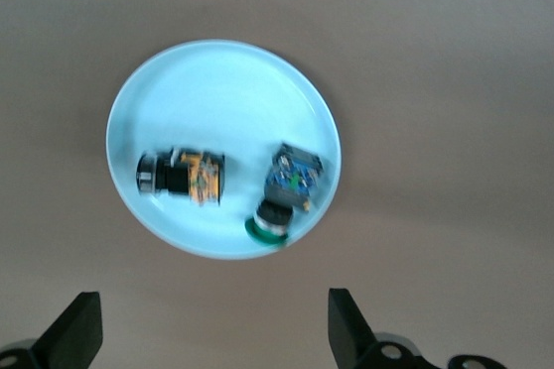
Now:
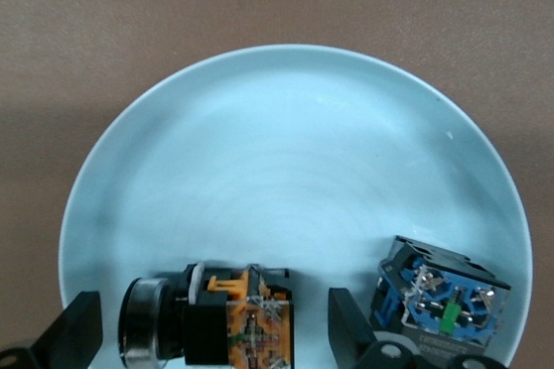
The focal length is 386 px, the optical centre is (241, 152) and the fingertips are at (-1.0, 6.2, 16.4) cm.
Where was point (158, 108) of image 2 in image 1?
[160, 65]
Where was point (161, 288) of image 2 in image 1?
[157, 159]
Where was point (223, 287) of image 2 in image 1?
[189, 159]
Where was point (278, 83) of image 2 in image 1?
[226, 56]
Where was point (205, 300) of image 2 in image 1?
[178, 166]
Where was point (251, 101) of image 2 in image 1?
[211, 65]
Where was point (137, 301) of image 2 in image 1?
[145, 164]
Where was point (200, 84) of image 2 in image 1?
[183, 54]
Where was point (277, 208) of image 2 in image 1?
[220, 120]
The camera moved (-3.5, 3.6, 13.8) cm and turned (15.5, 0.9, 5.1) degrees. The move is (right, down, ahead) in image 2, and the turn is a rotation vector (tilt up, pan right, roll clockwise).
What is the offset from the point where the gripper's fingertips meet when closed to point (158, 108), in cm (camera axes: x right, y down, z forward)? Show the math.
In image 1: (160, 65)
Lens distortion: small
With the camera's turn undone = (160, 65) rotated by (-15.5, -0.9, -5.1) degrees = (153, 178)
Shift in y = 178 - 108 = 70 px
Pixels from centre = 178 - 152 = 26 px
Depth = (focal length * move down - pixels from centre * move ahead) / shift = (386 * 3.6 - 26 * 13.8) / 70 = (1389.6 - 358.8) / 70 = 1030.8 / 70 = 14.7 cm
Right of the camera = (x - centre x) * depth / focal length = (158 - 241) * 14.7 / 386 = -3.2 cm
Down from the camera = (y - centre y) * depth / focal length = (108 - 152) * 14.7 / 386 = -1.7 cm
Offset = (right, down, depth) - fingertips = (-3.2, -1.7, 14.7) - (-1.0, 6.2, 16.4) = (-2.2, -7.9, -1.7) cm
Between the fingers? no
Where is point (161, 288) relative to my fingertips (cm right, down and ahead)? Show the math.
In image 1: (157, 159)
Lens distortion: small, but there's too little parallax to triangulate reliably
Estimated depth: about 15.0 cm
Right of the camera = (x - centre x) * depth / focal length = (161 - 241) * 15.0 / 386 = -3.1 cm
Down from the camera = (y - centre y) * depth / focal length = (288 - 152) * 15.0 / 386 = 5.3 cm
Offset = (right, down, depth) - fingertips = (-3.1, 5.3, 15.0) - (-1.0, 6.2, 16.4) = (-2.1, -0.9, -1.4) cm
Between the fingers? maybe
